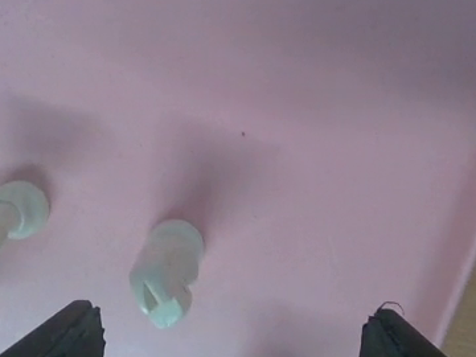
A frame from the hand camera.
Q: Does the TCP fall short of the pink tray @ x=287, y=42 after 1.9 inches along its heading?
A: yes
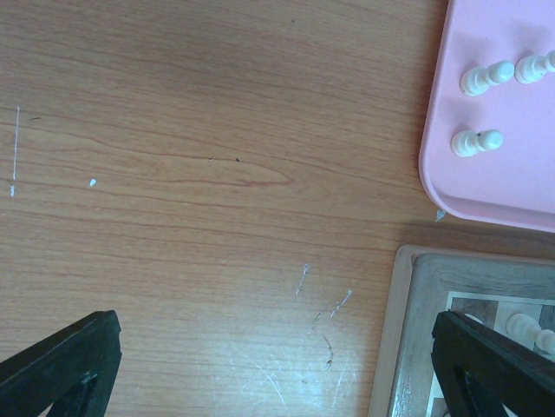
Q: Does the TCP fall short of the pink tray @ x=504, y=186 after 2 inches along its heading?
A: yes
